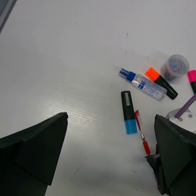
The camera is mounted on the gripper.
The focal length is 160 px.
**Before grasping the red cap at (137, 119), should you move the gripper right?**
Yes.

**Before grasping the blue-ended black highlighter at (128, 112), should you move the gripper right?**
Yes.

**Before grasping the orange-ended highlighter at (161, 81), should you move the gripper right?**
Yes.

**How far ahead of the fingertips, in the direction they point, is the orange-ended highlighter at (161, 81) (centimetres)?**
Approx. 22.3 cm.

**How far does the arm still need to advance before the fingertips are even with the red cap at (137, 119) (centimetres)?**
Roughly 13.5 cm ahead of the tips.

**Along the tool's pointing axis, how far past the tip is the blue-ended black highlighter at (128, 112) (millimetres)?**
138 mm forward.

